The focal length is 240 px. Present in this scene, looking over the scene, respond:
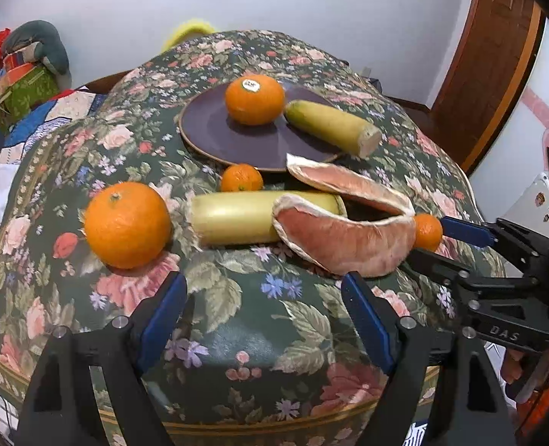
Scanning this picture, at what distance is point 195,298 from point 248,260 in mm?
43

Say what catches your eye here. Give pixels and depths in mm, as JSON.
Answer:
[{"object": "small mandarin", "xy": [242, 178], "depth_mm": 172}]

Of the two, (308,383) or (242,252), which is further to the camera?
(242,252)

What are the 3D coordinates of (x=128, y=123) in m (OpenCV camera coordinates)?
(-0.182, -0.124, 0.233)

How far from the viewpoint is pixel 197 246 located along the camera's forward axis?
0.512ft

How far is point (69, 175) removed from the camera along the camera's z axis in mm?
173

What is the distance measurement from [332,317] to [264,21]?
1.549 metres

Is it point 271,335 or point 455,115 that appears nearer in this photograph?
point 271,335

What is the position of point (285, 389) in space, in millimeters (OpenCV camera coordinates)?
(7, 90, 103)

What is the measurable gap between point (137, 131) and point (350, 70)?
0.563m

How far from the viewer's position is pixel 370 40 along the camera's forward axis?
1.201 m

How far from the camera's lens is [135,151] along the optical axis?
0.205 m

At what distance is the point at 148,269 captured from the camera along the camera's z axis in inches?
5.50

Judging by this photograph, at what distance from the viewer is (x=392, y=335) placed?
6.7 centimetres

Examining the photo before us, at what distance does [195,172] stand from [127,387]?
0.599ft

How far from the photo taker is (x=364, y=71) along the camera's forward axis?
1.444 m

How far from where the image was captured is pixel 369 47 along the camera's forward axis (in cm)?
125.2

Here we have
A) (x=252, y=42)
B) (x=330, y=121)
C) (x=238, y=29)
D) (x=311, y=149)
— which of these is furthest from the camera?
(x=238, y=29)
